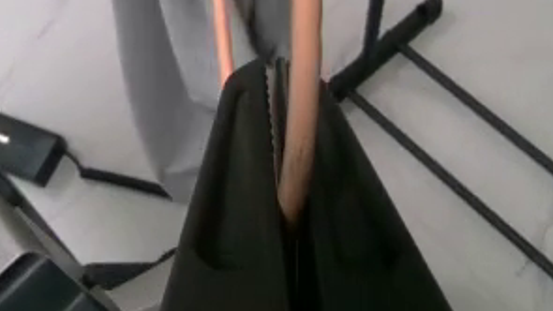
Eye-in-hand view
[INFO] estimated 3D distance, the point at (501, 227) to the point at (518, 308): 129 mm
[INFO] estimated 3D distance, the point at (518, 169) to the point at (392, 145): 216 mm
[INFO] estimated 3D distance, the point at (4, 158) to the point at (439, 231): 785 mm
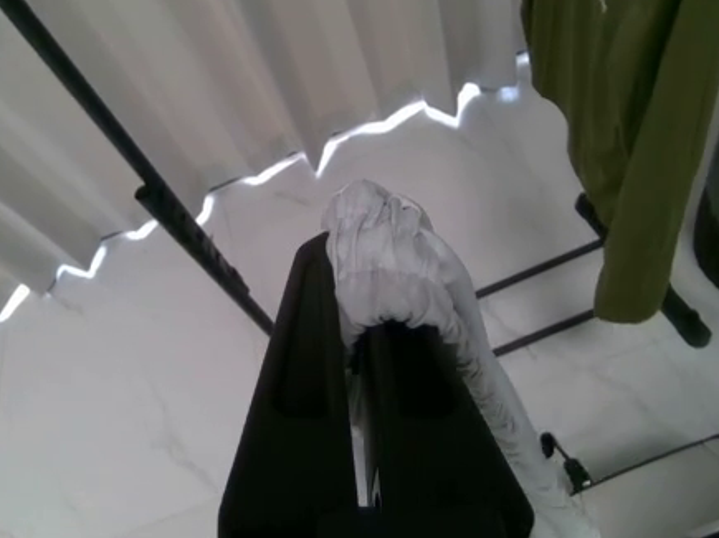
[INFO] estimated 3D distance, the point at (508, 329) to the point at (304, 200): 669 mm
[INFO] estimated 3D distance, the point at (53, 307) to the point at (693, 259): 1700 mm
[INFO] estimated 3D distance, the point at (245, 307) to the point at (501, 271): 674 mm
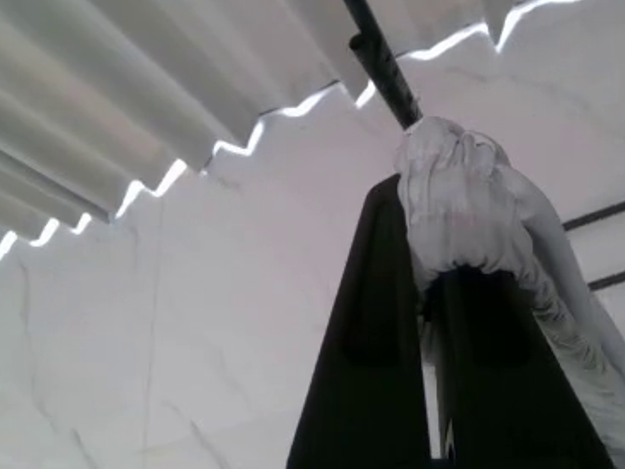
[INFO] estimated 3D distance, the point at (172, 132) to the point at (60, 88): 311 mm
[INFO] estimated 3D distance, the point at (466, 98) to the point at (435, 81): 114 mm
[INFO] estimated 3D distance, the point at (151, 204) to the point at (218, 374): 659 mm
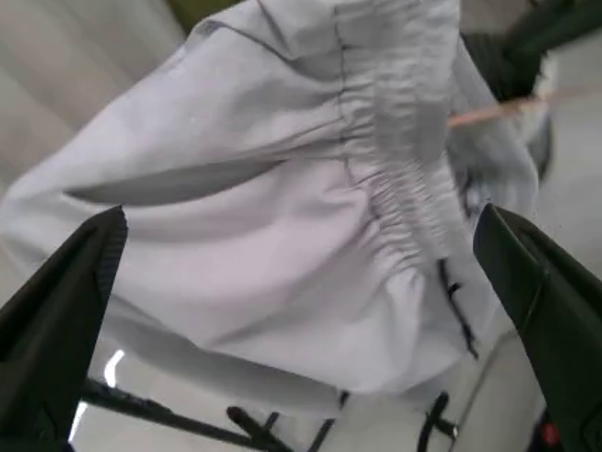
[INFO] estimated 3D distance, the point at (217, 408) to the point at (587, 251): 1043 mm
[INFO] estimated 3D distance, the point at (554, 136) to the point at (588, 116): 95 mm
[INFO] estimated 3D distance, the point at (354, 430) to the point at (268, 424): 239 mm
